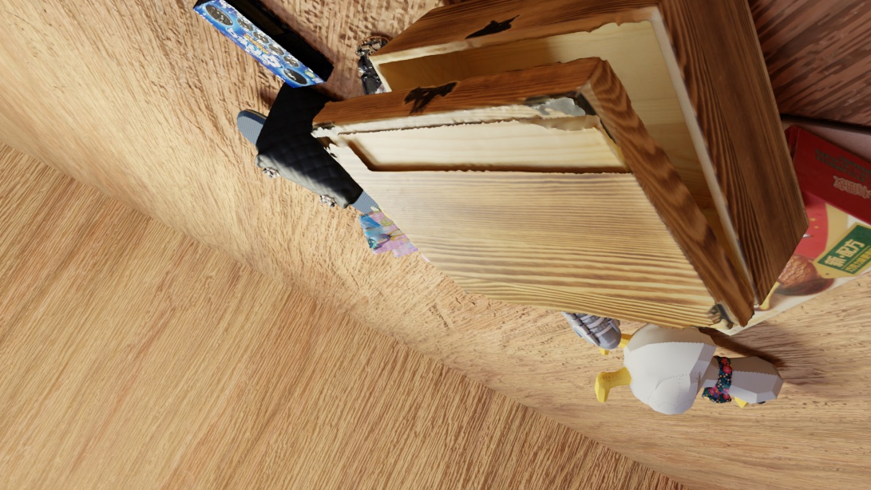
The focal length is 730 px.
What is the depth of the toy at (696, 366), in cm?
107.9
